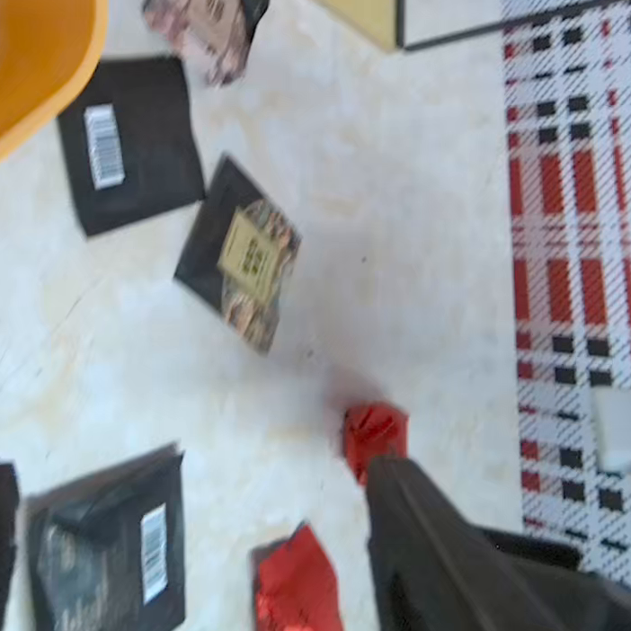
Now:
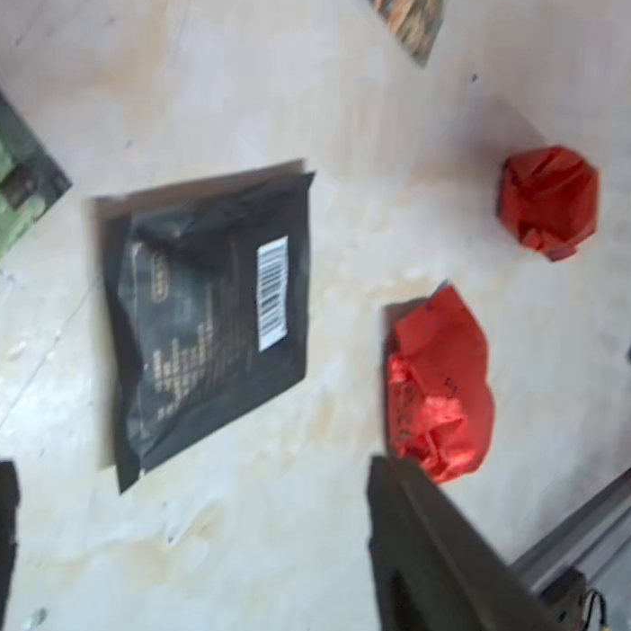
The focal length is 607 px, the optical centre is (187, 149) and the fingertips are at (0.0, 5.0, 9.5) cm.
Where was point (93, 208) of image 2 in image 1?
[22, 505]
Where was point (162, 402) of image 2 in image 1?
out of view
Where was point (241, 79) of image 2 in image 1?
[127, 393]
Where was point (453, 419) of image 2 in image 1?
out of view
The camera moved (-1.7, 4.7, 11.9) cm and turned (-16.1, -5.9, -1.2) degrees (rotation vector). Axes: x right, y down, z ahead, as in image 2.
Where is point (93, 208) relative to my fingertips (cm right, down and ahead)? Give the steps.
Match in image 1: (22, 505)
Lens distortion: small, but non-square pixels can throw off triangulation
Estimated depth ~ 17.4 cm
Right of the camera = (x - centre x) * depth / focal length = (93 - 187) * 17.4 / 607 = -2.7 cm
Down from the camera = (y - centre y) * depth / focal length = (208 - 149) * 17.4 / 607 = 1.7 cm
From the fingertips = (right, down, depth) - fingertips = (-2.7, 1.7, 17.4) - (0.0, 5.0, 9.5) = (-2.7, -3.3, 7.9) cm
Is that point where the fingertips would close? no
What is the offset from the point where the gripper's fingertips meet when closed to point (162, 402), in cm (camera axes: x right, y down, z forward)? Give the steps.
Match in image 1: out of view, so can't triangulate
Estimated depth ~ 19.5 cm
Right of the camera ~ -0.8 cm
Down from the camera ~ 7.6 cm
From the fingertips = (right, down, depth) - fingertips = (-0.8, 7.6, 19.5) - (0.0, 5.0, 9.5) = (-0.8, 2.6, 10.0) cm
Is that point where the fingertips would close? no
